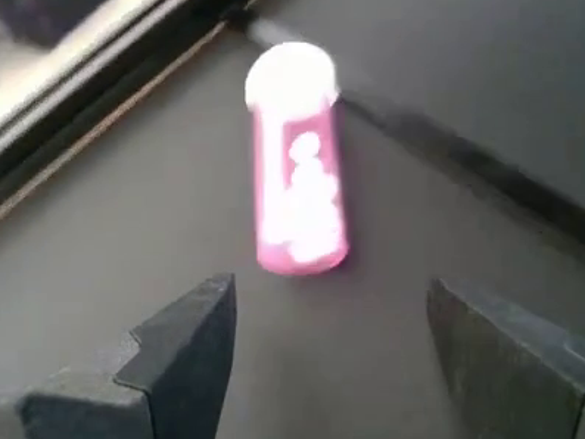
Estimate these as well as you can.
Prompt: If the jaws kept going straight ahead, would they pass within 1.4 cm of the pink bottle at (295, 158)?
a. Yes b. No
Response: b

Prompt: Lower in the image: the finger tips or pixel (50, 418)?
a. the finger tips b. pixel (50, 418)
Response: b

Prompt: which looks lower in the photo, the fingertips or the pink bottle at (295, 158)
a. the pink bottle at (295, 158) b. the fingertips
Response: b

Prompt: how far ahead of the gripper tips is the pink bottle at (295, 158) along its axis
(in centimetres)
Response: 3.0 cm.

